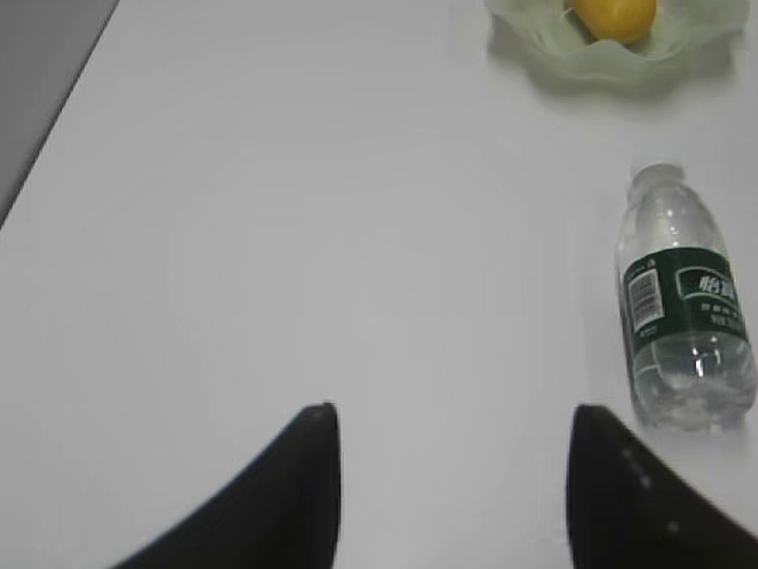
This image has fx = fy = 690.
The real-world length of the bottle at (692, 365) comes to approximately 16.4 cm.
